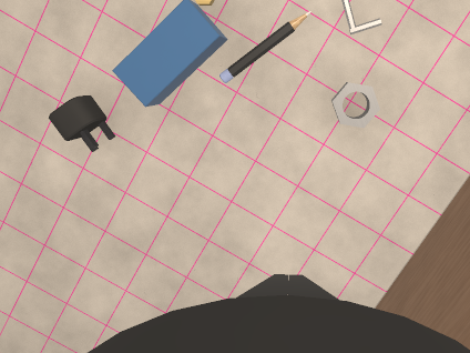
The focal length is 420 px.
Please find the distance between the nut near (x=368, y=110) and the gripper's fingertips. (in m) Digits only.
0.292
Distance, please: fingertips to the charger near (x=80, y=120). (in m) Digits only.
0.335
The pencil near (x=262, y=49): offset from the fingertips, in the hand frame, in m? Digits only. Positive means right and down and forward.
[-0.027, -0.077, 0.296]
